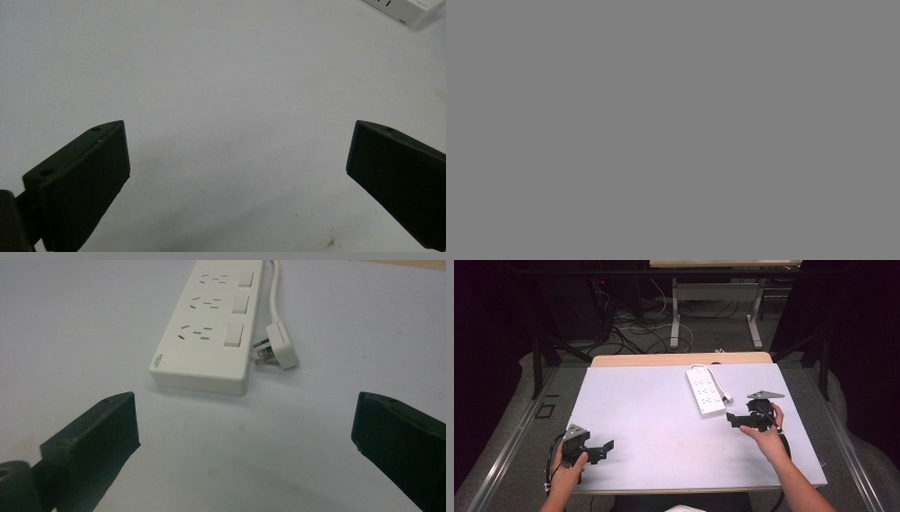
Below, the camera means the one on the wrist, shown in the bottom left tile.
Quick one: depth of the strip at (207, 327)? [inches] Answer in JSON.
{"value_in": 8.7}

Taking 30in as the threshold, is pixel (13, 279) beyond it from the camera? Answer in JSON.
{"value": false}

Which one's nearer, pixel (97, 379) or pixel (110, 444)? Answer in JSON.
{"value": "pixel (110, 444)"}

